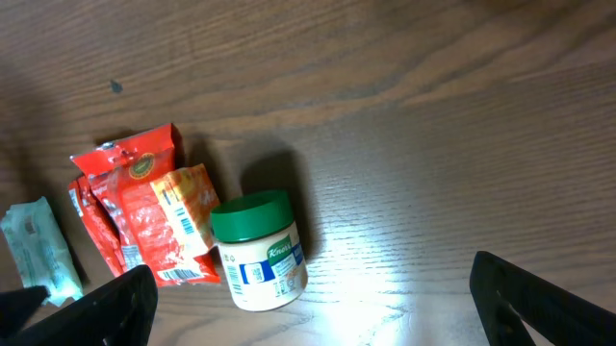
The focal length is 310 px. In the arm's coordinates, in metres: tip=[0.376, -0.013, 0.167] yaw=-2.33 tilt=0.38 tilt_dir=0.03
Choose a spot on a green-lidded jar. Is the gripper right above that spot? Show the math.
Green-lidded jar: pixel (253, 222)
Where the gripper would land: (363, 179)
Offset right in the image: about -0.074 m
Offset up in the image: about -0.026 m
Image right, in the arm's axes = (cos(yaw), sin(yaw)) = (cos(-2.33), sin(-2.33)) = (-0.688, -0.725)
Image up, in the arm's axes = (-sin(yaw), cos(yaw)) = (0.725, -0.688)
Move = offset right * image right + offset up * image up = -0.074 * (-0.688, -0.725) + (-0.026) * (0.725, -0.688) = (0.032, 0.072) m
Target = tip + move = (0.376, -0.013) + (0.032, 0.072) = (0.408, 0.059) m
Distance to move = sqrt(0.032^2 + 0.072^2) = 0.079 m
Lined up (within 0.02 m)? 0.079 >= 0.02, so no
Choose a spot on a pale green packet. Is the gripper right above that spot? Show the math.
Pale green packet: pixel (37, 244)
Where the gripper would land: (363, 179)
Offset right in the image: about -0.372 m
Offset up in the image: about -0.097 m
Image right, in the arm's axes = (cos(yaw), sin(yaw)) = (cos(-2.33), sin(-2.33)) = (-0.688, -0.725)
Image up, in the arm's axes = (-sin(yaw), cos(yaw)) = (0.725, -0.688)
Move = offset right * image right + offset up * image up = -0.372 * (-0.688, -0.725) + (-0.097) * (0.725, -0.688) = (0.186, 0.336) m
Target = tip + move = (0.376, -0.013) + (0.186, 0.336) = (0.562, 0.323) m
Distance to move = sqrt(0.186^2 + 0.336^2) = 0.384 m
Lined up (within 0.02 m)? 0.384 >= 0.02, so no
